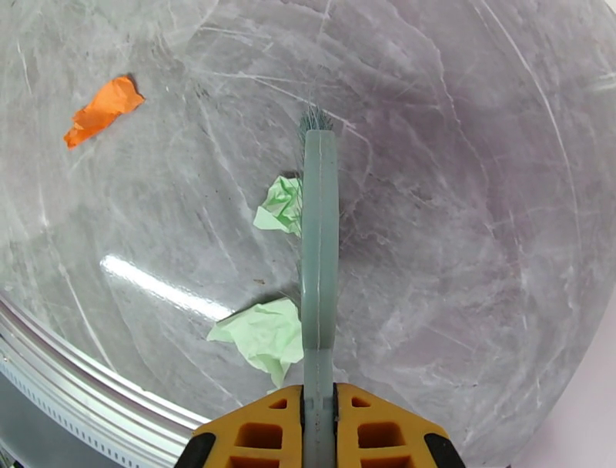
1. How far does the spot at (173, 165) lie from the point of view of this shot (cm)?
22.9 cm
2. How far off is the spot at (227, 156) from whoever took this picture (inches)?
9.1 in
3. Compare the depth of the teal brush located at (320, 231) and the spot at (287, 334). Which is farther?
the spot at (287, 334)
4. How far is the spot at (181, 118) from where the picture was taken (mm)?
224 mm
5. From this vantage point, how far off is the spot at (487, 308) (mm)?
256 mm
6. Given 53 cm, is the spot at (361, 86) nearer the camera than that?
yes
